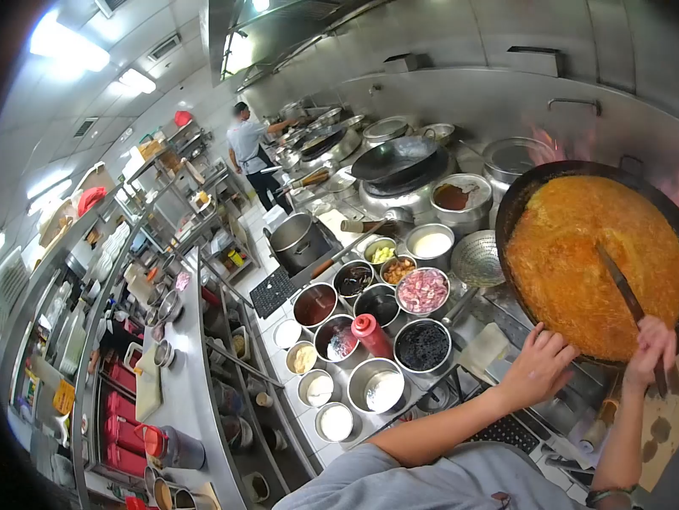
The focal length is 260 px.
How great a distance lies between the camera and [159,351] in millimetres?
1227

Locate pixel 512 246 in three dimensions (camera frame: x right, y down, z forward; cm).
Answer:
(41.6, -2.2, 53.3)

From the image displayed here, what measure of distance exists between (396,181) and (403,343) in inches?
31.19

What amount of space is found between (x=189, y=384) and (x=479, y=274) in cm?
139.7

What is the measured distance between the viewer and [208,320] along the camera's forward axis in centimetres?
177.4

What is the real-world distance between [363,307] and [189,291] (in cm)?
144.6

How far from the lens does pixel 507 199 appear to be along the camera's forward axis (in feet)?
1.997

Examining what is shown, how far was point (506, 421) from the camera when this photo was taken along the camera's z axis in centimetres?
100.2

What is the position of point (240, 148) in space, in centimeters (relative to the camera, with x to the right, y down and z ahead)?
(-134.3, -137.5, 307.0)

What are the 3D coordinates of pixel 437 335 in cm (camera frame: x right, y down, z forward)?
(26.6, 22.3, 66.0)

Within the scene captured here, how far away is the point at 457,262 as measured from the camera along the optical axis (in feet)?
2.787

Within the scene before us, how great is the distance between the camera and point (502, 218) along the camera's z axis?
22.89 inches

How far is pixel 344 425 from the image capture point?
626mm

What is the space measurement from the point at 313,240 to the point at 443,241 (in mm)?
1320

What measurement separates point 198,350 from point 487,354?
4.310ft

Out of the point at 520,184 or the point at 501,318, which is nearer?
the point at 520,184

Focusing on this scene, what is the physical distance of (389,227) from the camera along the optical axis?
119.8 cm

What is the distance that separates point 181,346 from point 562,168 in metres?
1.998

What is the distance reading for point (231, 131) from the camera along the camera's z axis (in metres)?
2.970
